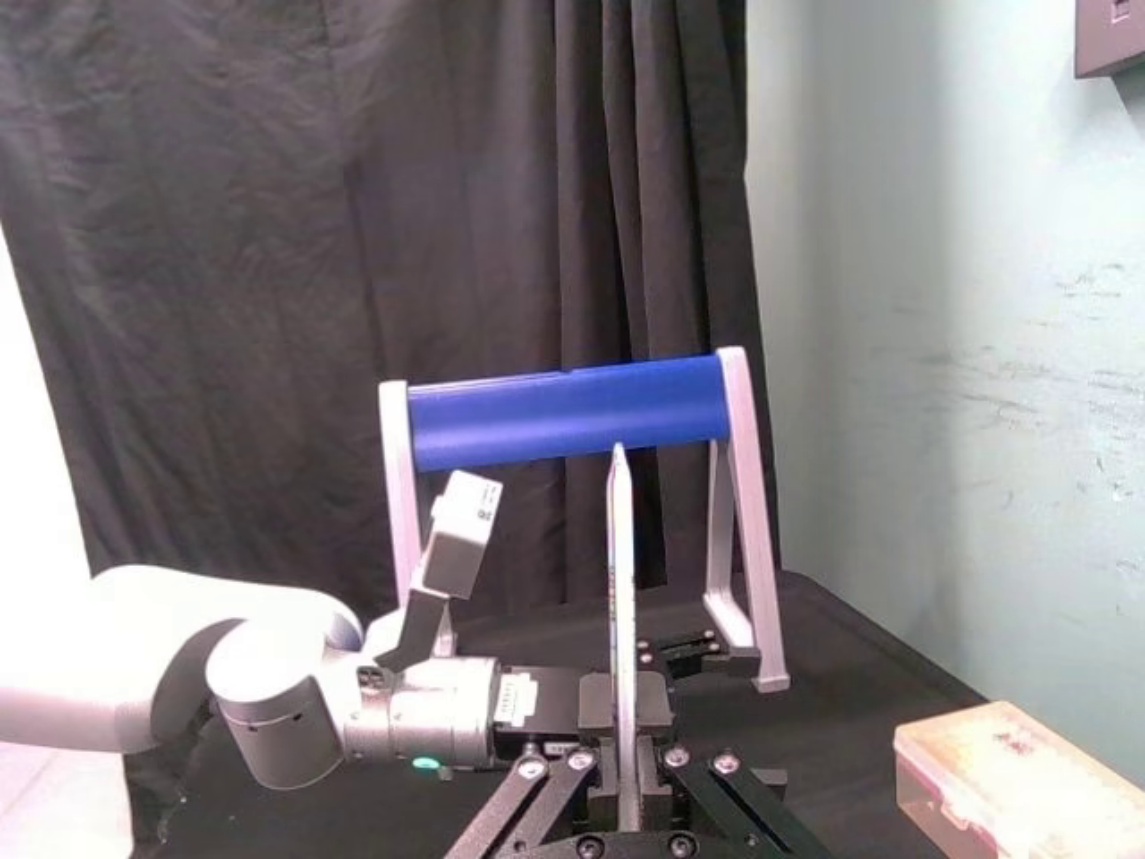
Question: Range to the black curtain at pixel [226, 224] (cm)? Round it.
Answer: It's about 124 cm away.

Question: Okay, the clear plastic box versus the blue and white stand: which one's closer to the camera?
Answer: The clear plastic box is nearer.

